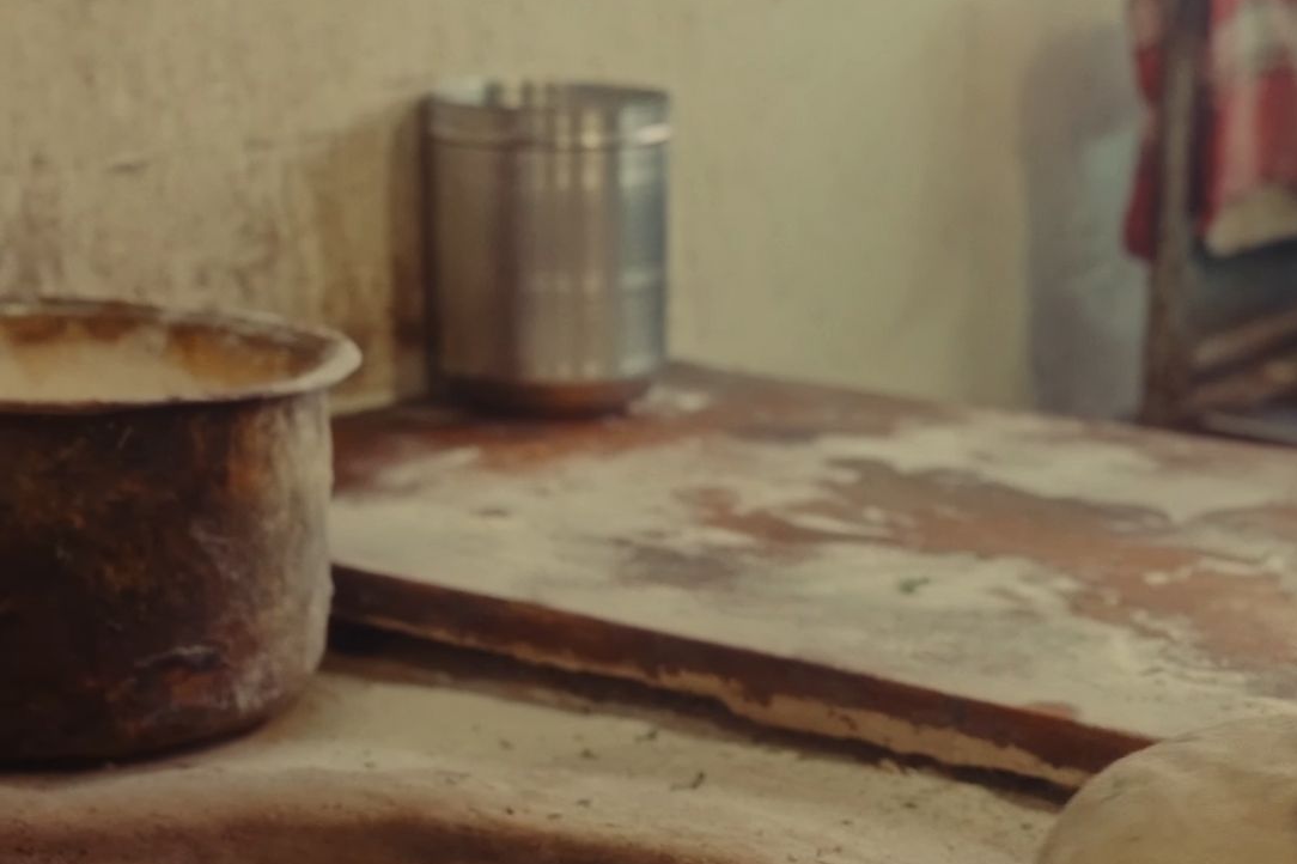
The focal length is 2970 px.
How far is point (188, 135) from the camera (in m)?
1.396
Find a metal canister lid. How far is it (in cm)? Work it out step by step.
Pixel: (548, 115)
Edges: (426, 111), (669, 116)
Size in the image = sqrt((669 - 426)**2 + (116 - 111)**2) = 243 px
Physical size ~ 12.2 cm
Distance from the camera = focal length * physical size / size in the image = 2970 * 12.2 / 243 = 149.1 cm
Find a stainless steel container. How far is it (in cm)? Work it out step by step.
Pixel: (548, 243)
Edges: (541, 86), (552, 408)
Size in the image = sqrt((552 - 541)**2 + (408 - 86)**2) = 322 px
Physical size ~ 16.3 cm
Distance from the camera = focal length * physical size / size in the image = 2970 * 16.3 / 322 = 150.3 cm
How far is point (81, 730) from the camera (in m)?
1.146
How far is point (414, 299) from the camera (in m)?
1.543
